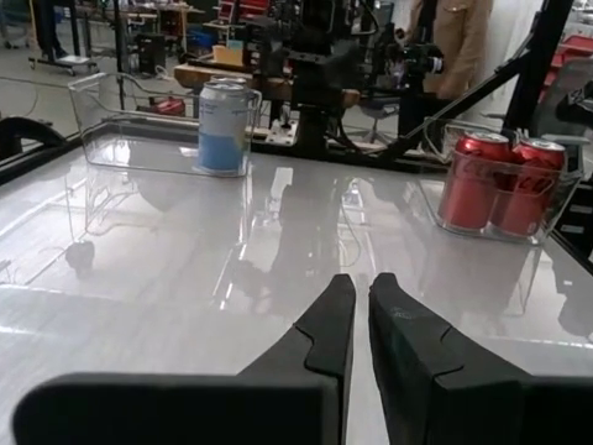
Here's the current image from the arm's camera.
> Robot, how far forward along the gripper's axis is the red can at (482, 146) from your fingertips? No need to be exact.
0.39 metres
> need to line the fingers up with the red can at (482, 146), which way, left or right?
Right
